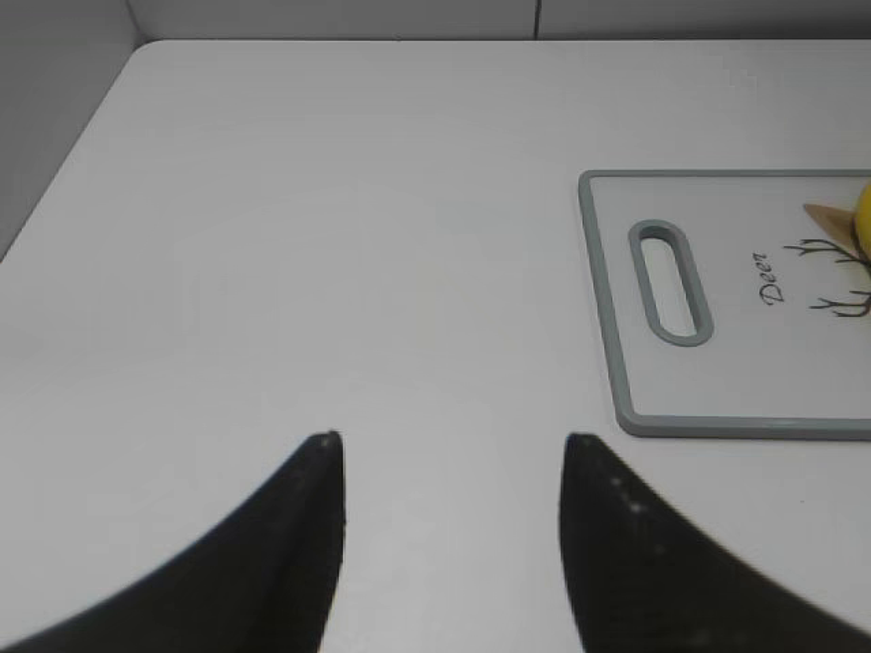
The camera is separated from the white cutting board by 40.8 cm.
